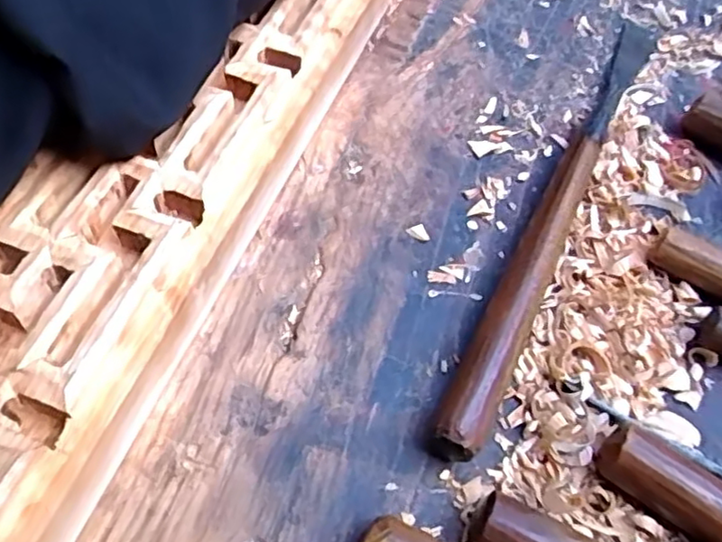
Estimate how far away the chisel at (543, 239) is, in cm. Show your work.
Opposite edges: (631, 24), (446, 459)
True span ≈ 19.6 cm
Span in the image = √((631 − 446)² + (459 − 24)²) = 473 px
Focal length ≈ 640 px
Distance from the camera = focal length × true span / span in the image = 640 × 19.6 / 473 = 26.5 cm
